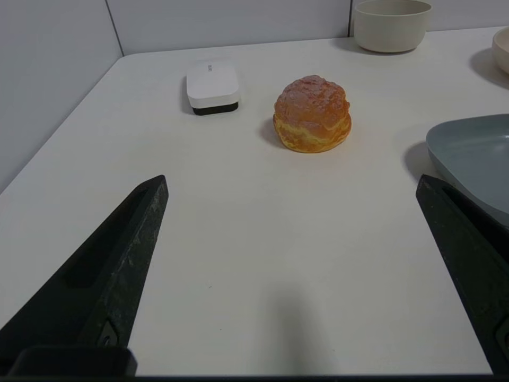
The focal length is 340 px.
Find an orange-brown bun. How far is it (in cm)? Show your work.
Location: (312, 118)
Opposite edges: (307, 76), (315, 152)
Size in the image = sqrt((315 - 307)^2 + (152 - 76)^2) = 76 px
Physical size ≈ 7.3 cm
Distance = focal length * physical size / size in the image = 340 * 7.3 / 76 = 32.7 cm
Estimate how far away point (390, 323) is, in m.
0.200
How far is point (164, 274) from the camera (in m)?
0.239
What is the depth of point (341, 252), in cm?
24.1
